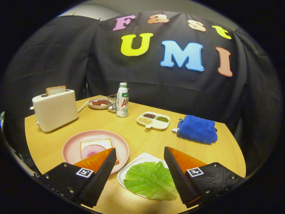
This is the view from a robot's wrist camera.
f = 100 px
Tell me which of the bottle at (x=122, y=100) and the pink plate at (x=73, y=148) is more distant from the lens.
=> The bottle.
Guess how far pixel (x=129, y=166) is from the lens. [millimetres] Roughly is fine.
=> 201 millimeters.
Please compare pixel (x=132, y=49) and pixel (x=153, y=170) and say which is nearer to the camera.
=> Pixel (x=153, y=170).
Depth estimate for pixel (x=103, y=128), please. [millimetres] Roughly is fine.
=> 385 millimeters.
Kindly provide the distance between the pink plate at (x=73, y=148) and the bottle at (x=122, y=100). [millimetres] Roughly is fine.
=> 349 millimeters.
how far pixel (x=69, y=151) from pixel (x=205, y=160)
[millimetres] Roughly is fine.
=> 439 millimeters.
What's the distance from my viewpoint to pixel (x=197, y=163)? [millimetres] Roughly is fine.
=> 77 millimeters.
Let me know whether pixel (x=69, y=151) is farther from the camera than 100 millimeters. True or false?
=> True.
